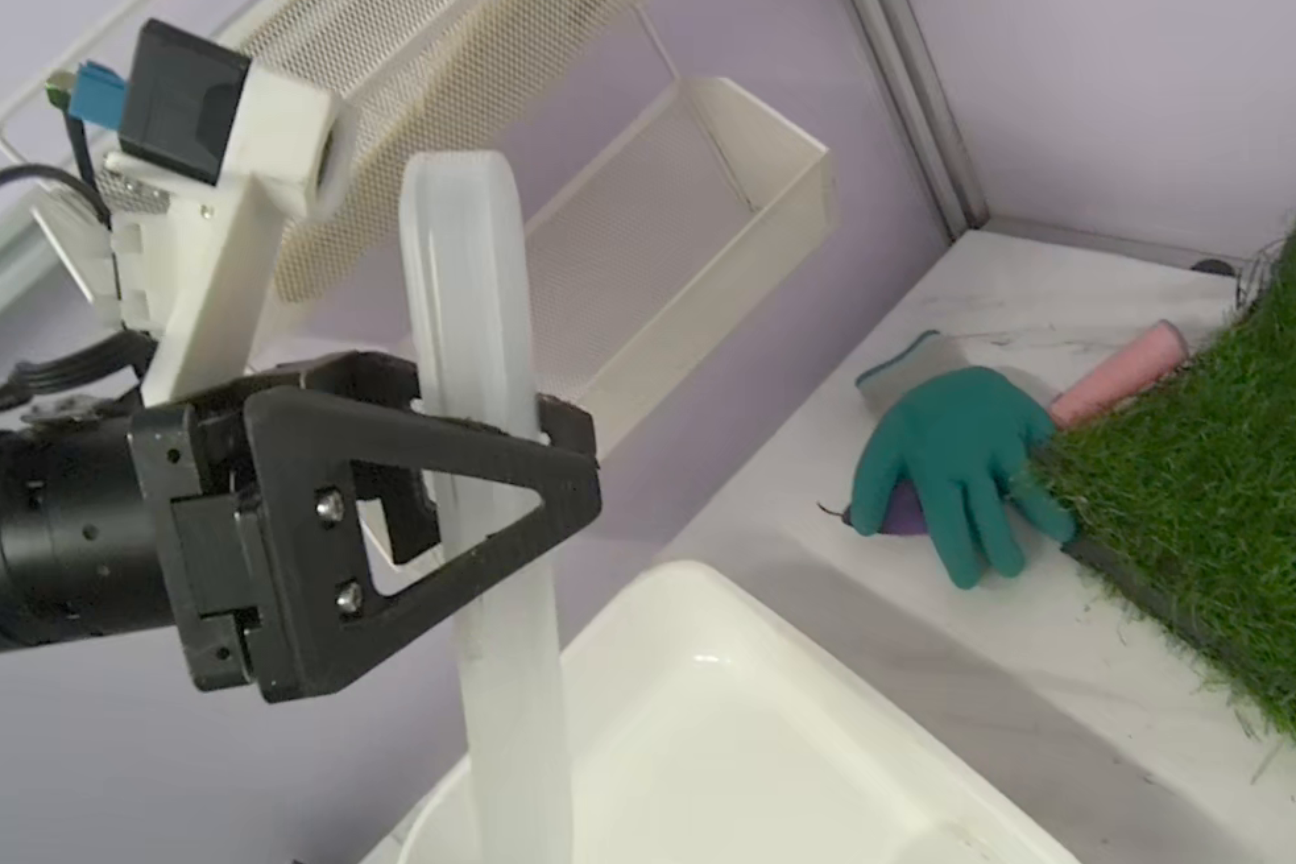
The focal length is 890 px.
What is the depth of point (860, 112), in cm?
69.0
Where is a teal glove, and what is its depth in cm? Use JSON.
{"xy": [960, 429], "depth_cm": 54.0}
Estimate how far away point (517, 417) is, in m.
0.232
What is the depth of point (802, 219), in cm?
52.1
